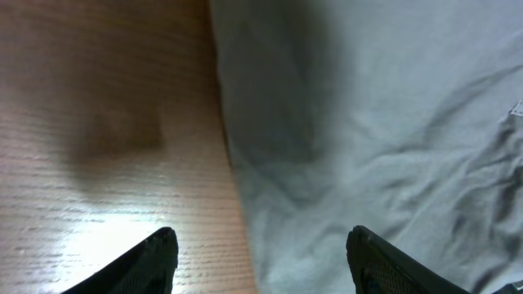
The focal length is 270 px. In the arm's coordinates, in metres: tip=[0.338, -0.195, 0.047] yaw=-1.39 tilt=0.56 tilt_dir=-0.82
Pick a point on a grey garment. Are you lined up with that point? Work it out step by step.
Grey garment: pixel (373, 85)
Spot straight below the gripper: (212, 193)
Offset right in the image ~ 0.093 m
Offset up in the image ~ 0.060 m
Image right, in the arm's axes = (cos(yaw), sin(yaw)) = (cos(-1.39), sin(-1.39)) = (0.180, -0.984)
Image up, in the arm's axes = (-sin(yaw), cos(yaw)) = (0.984, 0.180)
Move = offset right * image right + offset up * image up = 0.093 * (0.180, -0.984) + 0.060 * (0.984, 0.180) = (0.076, -0.081) m
New position = tip + move = (0.338, -0.195) + (0.076, -0.081) = (0.414, -0.276) m
Length of the move = sqrt(0.076**2 + (-0.081)**2) = 0.111 m
Lined up (within 0.02 m)? 0.111 >= 0.02, so no
